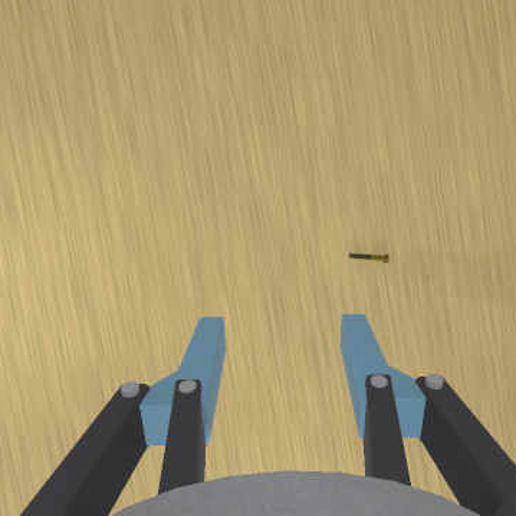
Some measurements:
How far must I push the gripper forward so the fingertips line up with the spot at x=145, y=291? (in inches) A rough figure will do.
=> About 3 in, forward only.
Which way should the end effector shift to line up with the bolt at x=370, y=256, left or right?
=> right
Do you know how far the fingertips are from the spot at x=288, y=13? (in inches) A rough figure will do.
=> The gap is 7 in.
how far is the spot at x=145, y=291 off the gripper centerline, left or right? (in inches) A rough figure will do.
=> 3 in to the left to line up with the spot at x=145, y=291.
